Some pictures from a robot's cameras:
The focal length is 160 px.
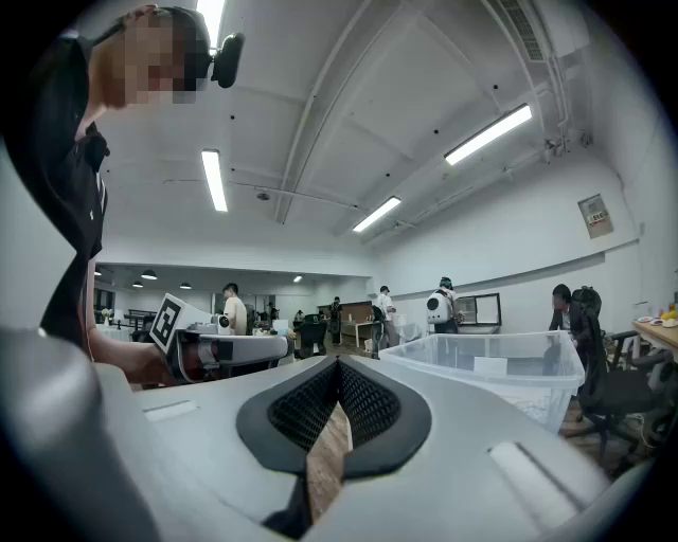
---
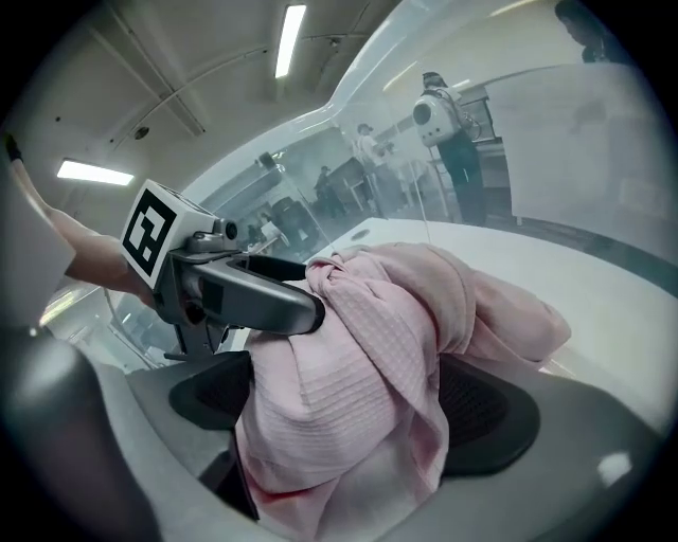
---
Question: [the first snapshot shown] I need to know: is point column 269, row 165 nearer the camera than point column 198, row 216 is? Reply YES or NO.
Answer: YES

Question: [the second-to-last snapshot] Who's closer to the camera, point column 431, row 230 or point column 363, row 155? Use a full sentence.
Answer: Between point column 431, row 230 and point column 363, row 155, the one more in the foreground is point column 363, row 155.

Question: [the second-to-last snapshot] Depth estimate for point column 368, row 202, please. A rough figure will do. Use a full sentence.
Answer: Relative to the camera, point column 368, row 202 sits at a depth of 3.2 m.

